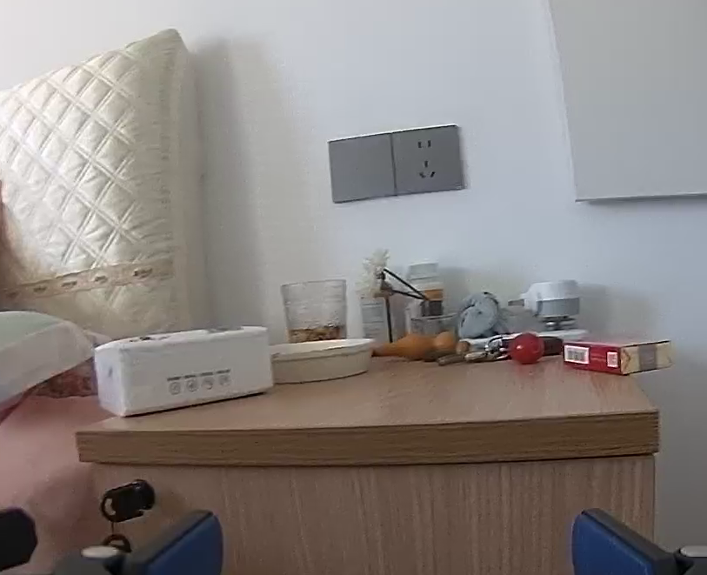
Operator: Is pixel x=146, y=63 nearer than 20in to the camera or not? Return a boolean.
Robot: False
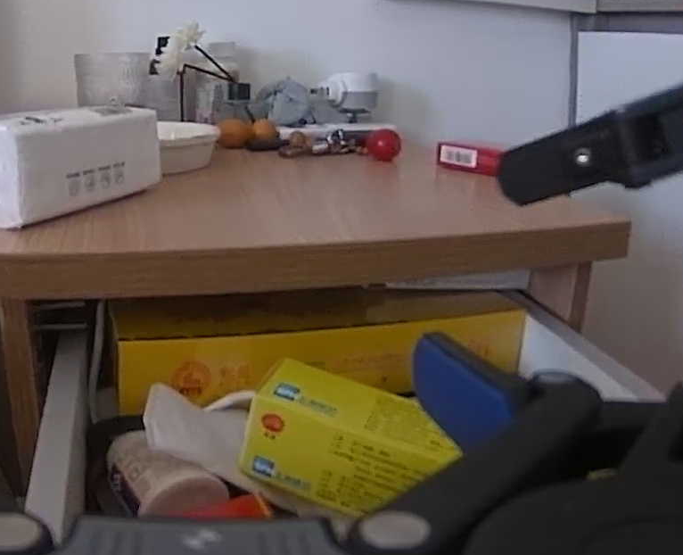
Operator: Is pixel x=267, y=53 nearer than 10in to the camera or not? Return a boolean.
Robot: False
